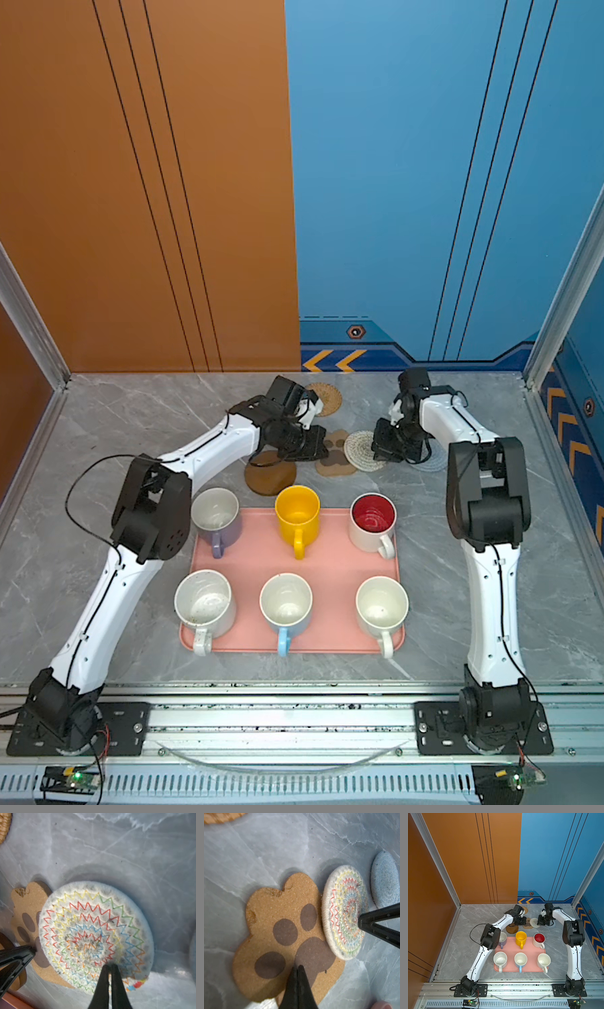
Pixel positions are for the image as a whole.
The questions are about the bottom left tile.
Prompt: In the tool frame, what is the left/right and up/down move toward the zigzag-stitched white woven coaster seen at column 94, row 923?
Response: You point straight at the zigzag-stitched white woven coaster seen at column 94, row 923 after moving 1.2cm to the left and 3.9cm up.

Prompt: From the camera, how far is the zigzag-stitched white woven coaster seen at column 94, row 923?
Response: From the viewpoint of this photo, the zigzag-stitched white woven coaster seen at column 94, row 923 is 8.5cm away.

